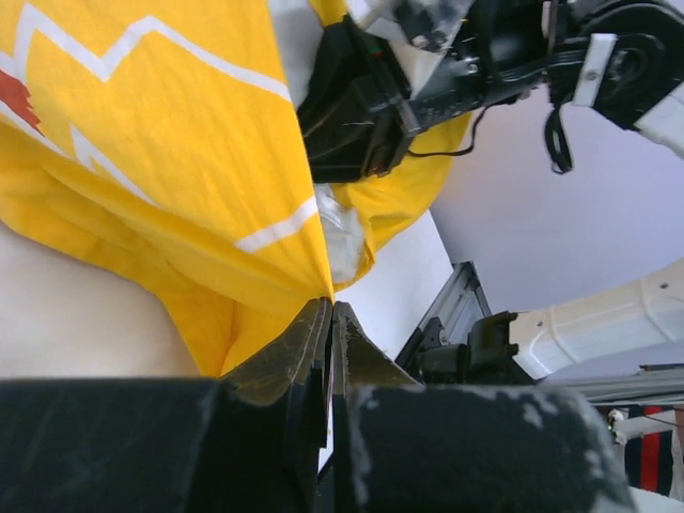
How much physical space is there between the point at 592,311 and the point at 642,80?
0.251 meters

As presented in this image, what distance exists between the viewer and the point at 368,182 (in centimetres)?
32.0

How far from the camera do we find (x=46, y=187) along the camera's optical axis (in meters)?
0.237

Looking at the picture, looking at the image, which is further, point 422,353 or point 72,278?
point 422,353

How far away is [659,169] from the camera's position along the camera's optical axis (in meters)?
0.599

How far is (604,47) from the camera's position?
227 millimetres

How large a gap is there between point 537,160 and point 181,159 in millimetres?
656

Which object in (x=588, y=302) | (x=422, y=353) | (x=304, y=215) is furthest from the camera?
(x=422, y=353)

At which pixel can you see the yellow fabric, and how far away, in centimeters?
(160, 160), 14.9 centimeters

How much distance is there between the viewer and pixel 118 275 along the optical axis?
0.281 meters

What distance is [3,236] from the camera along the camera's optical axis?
0.772 feet

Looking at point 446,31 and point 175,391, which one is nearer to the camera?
point 175,391

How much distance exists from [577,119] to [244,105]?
0.639 metres

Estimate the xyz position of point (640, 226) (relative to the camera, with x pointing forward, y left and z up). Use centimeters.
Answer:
(63.9, -45.4, 5.3)

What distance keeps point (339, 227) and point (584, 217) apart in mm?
537

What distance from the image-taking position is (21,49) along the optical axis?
0.482 ft

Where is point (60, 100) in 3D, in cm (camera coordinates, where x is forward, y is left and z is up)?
(14.9, 10.3, 5.7)

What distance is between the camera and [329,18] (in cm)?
23.9
